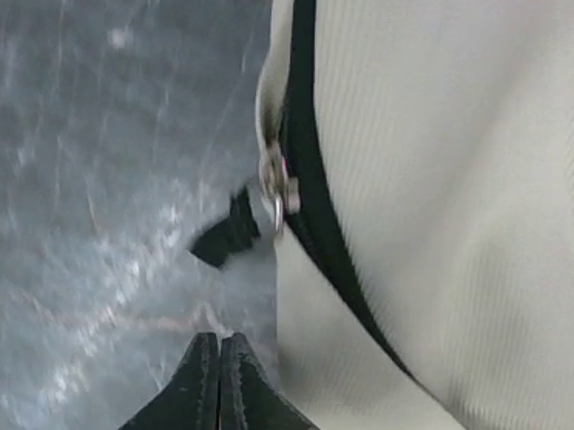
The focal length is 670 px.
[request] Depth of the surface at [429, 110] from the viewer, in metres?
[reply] 0.152
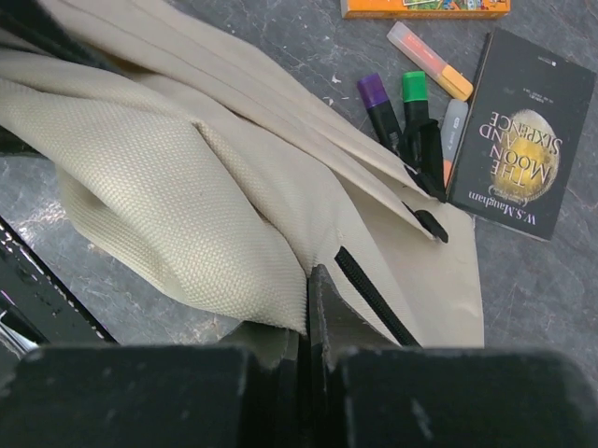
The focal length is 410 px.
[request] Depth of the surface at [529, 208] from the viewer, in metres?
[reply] 0.472
